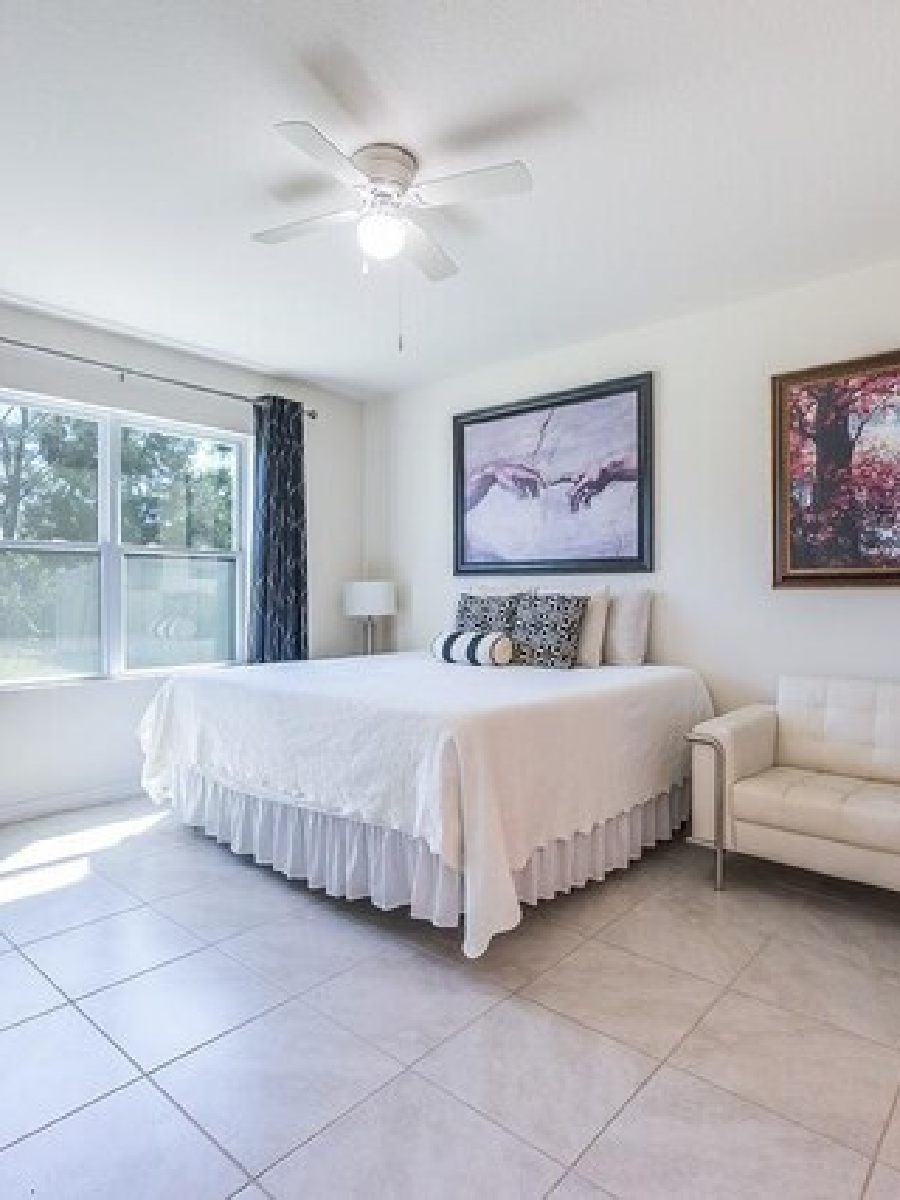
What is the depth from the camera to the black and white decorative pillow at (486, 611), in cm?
410.2
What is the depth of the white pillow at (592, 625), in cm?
377.0
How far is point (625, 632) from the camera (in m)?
3.72
